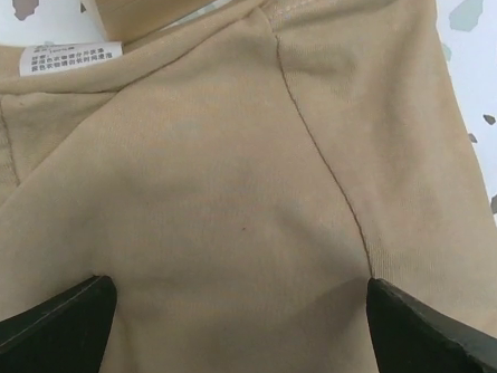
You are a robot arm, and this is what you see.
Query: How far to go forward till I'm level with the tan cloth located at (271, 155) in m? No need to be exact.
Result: 0.04 m.
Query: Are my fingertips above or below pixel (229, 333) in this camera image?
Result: Above.
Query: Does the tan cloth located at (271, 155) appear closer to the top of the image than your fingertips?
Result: Yes.
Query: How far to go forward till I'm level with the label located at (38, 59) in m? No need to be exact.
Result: 0.05 m.
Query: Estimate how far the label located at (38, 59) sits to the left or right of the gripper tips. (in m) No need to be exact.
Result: Left 0.06 m.
